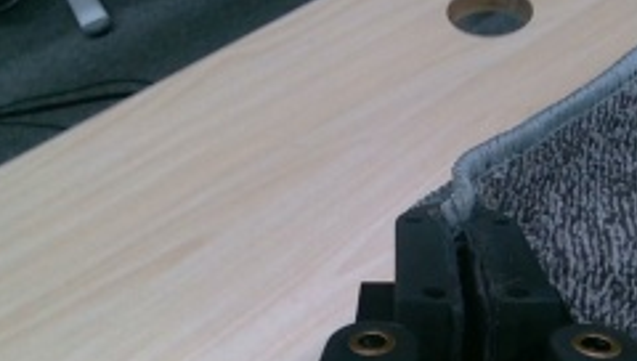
Prompt: nearer the camera? the spot at column 298, row 282 or the spot at column 78, row 173
(A) the spot at column 298, row 282
(B) the spot at column 78, row 173
Response: (A)

Prompt: Is it the case that the spot at column 128, row 205 is closer to the camera than the spot at column 587, row 197?
(A) No
(B) Yes
Response: (A)

Prompt: the spot at column 609, row 192 or the spot at column 386, row 80 nearer to camera
(A) the spot at column 609, row 192
(B) the spot at column 386, row 80
Response: (A)

Prompt: depth from camera for the spot at column 226, row 173
(A) 26.2 in
(B) 11.5 in
(C) 17.4 in
Response: (B)

Prompt: distance from the spot at column 298, row 282 to the spot at column 78, row 173?
(A) 2.9 in
(B) 5.5 in
Response: (B)

